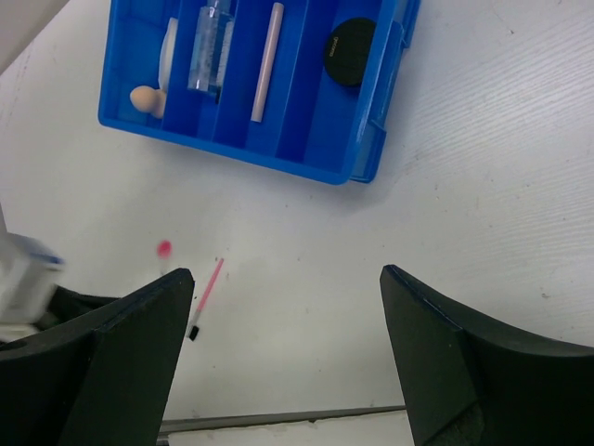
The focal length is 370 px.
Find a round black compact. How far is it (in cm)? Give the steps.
Location: (350, 39)
Endpoints: (338, 84), (355, 17)
Apparent size = sqrt((355 - 338)^2 + (84 - 17)^2) = 69 px
True size ≈ 6.3 cm
Depth = focal length * true size / apparent size = 370 * 6.3 / 69 = 33.8 cm
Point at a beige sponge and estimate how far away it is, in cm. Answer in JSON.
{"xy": [144, 98], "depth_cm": 46.2}
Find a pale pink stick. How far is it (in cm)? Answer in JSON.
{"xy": [266, 60], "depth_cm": 41.2}
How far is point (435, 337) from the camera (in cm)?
9.0
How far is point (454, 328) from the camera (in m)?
0.082
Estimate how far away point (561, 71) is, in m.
0.297
